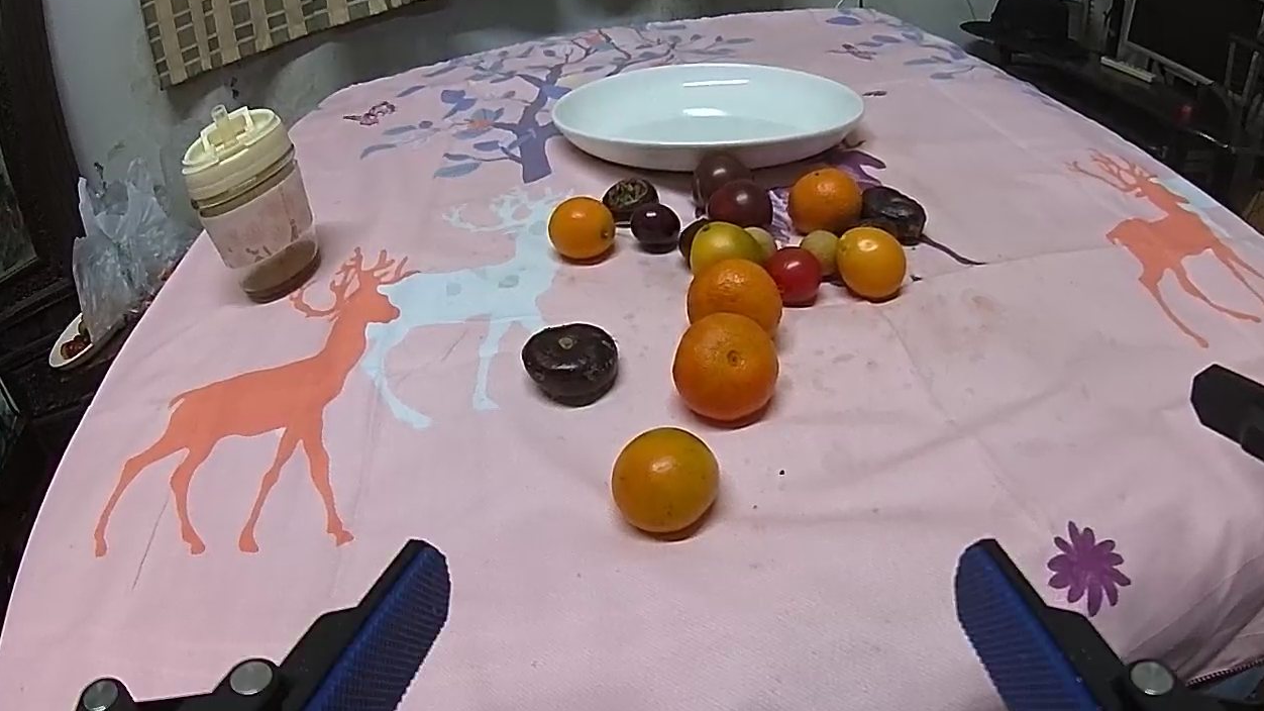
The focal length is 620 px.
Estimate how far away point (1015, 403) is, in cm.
25.1
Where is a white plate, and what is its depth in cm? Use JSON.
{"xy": [660, 117], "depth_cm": 52.6}
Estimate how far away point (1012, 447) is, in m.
0.225
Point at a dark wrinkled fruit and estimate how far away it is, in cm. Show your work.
Position in the image: (570, 364)
Endpoints: (524, 364), (616, 364)
Size in pixels = 616 - 524 = 92 px
Real size ≈ 4.1 cm
Distance from the camera = focal length × real size / size in pixels = 620 × 4.1 / 92 = 27.6 cm
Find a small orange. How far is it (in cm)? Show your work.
Position in the image: (728, 364)
Endpoints: (713, 419), (739, 316)
Size in pixels = √((739 - 713)² + (419 - 316)²) = 106 px
Real size ≈ 4.3 cm
Distance from the camera = focal length × real size / size in pixels = 620 × 4.3 / 106 = 25.2 cm
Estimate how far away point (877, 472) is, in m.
0.229
